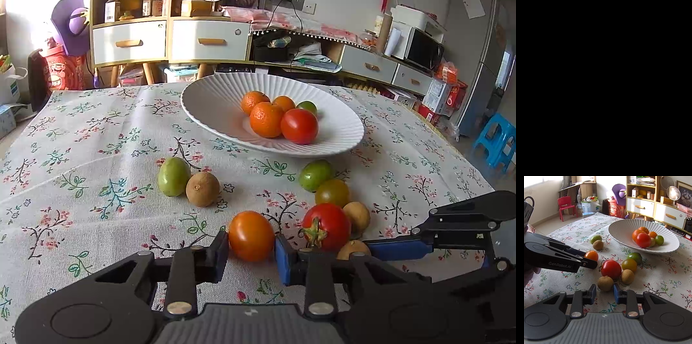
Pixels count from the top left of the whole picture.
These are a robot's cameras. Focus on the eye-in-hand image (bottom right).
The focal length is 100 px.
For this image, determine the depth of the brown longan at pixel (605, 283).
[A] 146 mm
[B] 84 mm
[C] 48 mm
[A] 146 mm
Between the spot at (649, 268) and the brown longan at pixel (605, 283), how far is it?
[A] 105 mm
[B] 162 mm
[A] 105 mm
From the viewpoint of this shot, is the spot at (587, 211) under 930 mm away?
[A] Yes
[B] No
[B] No
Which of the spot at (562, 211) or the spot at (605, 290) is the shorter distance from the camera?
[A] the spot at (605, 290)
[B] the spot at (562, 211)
[A] the spot at (605, 290)
